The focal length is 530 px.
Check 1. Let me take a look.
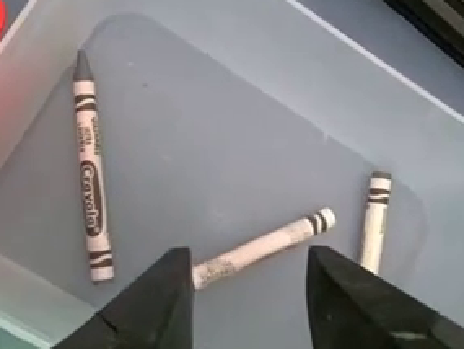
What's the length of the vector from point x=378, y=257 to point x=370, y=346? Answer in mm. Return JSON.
{"value_mm": 151}
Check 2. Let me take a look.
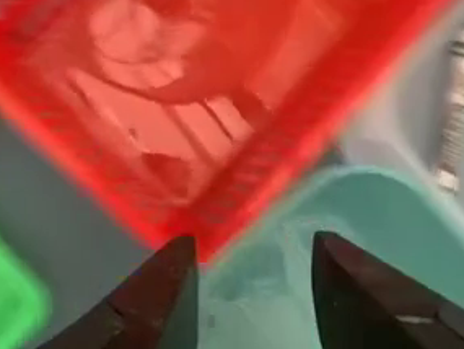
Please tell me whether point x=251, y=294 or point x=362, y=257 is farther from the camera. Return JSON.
{"value": "point x=251, y=294"}
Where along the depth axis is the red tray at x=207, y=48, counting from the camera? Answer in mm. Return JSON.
{"value_mm": 213}
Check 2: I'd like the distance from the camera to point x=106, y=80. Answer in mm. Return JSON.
{"value_mm": 205}
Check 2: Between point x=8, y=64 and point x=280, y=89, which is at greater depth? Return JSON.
{"value": "point x=280, y=89"}
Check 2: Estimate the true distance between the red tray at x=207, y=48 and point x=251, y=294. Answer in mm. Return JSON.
{"value_mm": 100}
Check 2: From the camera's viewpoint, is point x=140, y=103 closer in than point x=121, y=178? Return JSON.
{"value": false}
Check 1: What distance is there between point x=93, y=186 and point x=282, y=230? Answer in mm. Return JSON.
{"value_mm": 79}
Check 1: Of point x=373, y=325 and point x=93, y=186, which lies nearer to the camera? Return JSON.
{"value": "point x=373, y=325"}
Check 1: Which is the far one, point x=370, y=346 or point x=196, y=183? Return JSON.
{"value": "point x=196, y=183"}
